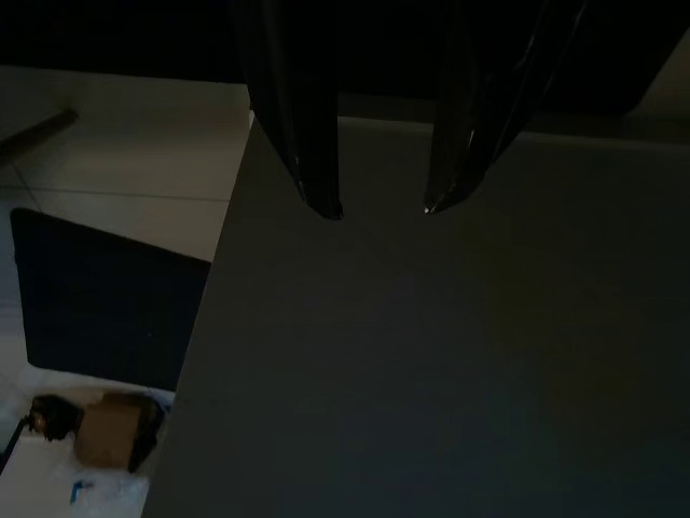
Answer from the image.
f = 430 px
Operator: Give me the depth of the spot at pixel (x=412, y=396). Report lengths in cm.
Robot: Depth: 44.7 centimeters.
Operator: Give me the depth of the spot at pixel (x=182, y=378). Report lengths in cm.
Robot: Depth: 44.3 centimeters.
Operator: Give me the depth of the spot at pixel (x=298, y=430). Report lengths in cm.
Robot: Depth: 41.6 centimeters.
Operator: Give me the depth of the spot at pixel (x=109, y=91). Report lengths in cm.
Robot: Depth: 85.7 centimeters.
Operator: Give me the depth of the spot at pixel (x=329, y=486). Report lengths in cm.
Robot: Depth: 38.5 centimeters.
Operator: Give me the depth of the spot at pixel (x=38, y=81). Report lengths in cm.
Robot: Depth: 84.7 centimeters.
